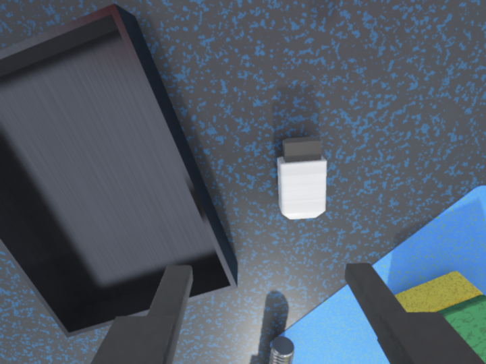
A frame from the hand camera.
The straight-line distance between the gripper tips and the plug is 6.4 cm.
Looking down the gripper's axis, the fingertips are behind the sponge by 3.5 cm.
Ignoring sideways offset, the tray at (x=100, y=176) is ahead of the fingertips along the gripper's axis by 5.9 cm.
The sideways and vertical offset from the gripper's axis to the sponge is 14.1 cm right and 5.7 cm down.
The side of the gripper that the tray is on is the left.
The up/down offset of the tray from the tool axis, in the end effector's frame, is 3.7 cm up.
